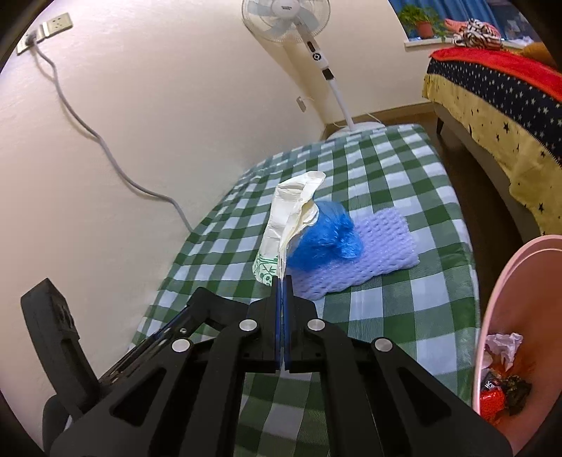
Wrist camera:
- crumpled glossy blue plastic bag pixel: (327, 239)
- the surface at (100, 260) or the green-and-white checked woven tablecloth located at (386, 316) in front: The green-and-white checked woven tablecloth located at (386, 316)
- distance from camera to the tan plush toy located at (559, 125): Tan plush toy not visible
- the surface at (212, 214) distance from viewpoint: 47.8 centimeters
